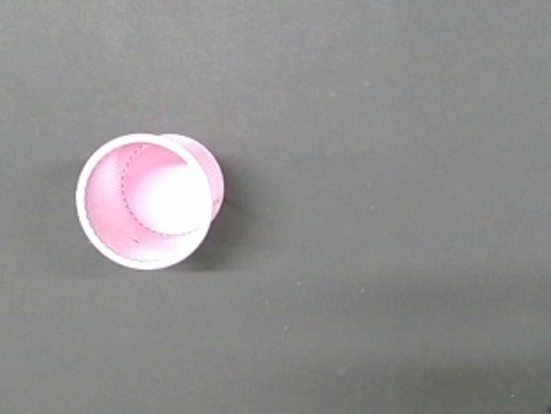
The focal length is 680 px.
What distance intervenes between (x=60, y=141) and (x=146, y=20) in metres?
0.117

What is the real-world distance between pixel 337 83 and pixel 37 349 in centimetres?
33.3

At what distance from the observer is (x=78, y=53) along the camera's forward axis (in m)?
0.543

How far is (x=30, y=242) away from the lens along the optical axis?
56.5cm

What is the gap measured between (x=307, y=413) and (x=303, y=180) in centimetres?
19.9

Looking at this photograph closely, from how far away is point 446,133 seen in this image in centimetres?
53.7

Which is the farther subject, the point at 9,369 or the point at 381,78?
the point at 9,369

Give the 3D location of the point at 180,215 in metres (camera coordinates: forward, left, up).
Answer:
(0.551, 0.076, -0.008)

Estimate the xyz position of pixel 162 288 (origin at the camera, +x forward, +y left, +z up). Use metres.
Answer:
(0.565, 0.093, -0.068)

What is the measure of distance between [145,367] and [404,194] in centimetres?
26.0

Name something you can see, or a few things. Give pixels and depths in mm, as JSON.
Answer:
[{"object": "pink cup", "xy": [148, 201], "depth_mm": 551}]

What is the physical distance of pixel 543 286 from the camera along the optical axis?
54.9cm

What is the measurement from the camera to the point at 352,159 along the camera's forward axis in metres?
0.543

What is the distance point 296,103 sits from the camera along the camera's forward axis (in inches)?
21.23

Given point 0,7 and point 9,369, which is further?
point 9,369

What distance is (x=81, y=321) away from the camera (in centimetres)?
57.2

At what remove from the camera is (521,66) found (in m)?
0.527
